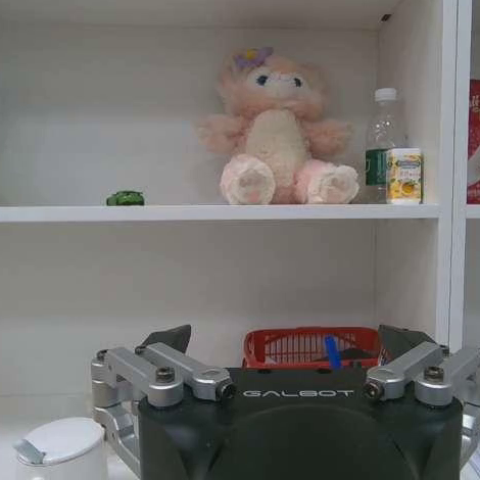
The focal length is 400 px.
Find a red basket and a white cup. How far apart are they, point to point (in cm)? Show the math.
Red basket: at (313, 346), depth: about 76.7 cm
White cup: at (61, 447), depth: about 41.6 cm
Difference across the image: about 30.4 cm
Depth difference = 76.7 - 41.6 = 35.1 cm
Straight-line distance = sqrt(difference across the image^2 + depth difference^2) = sqrt(30.4^2 + 35.1^2) = 46.4 cm
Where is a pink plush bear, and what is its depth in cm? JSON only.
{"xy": [277, 133], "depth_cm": 62.5}
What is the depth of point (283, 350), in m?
0.760
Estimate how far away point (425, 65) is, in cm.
56.5
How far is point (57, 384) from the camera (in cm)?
75.1
